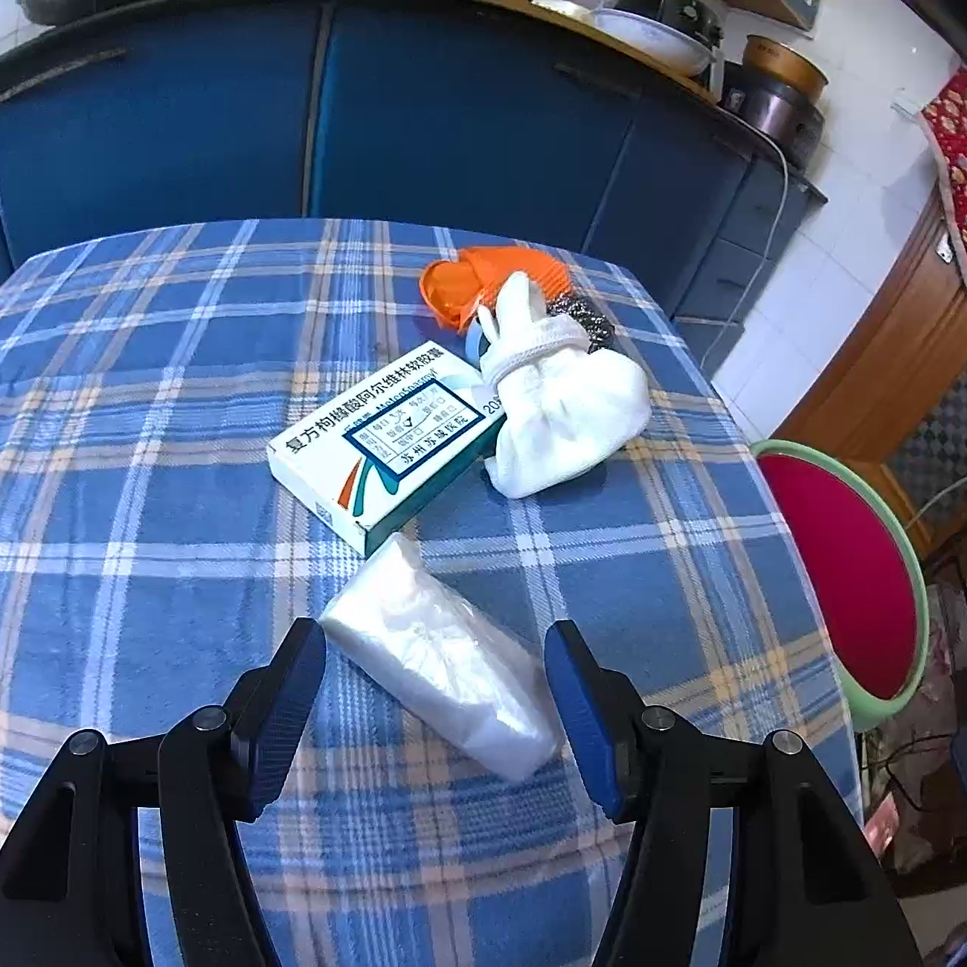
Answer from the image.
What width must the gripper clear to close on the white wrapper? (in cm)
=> 3.2 cm
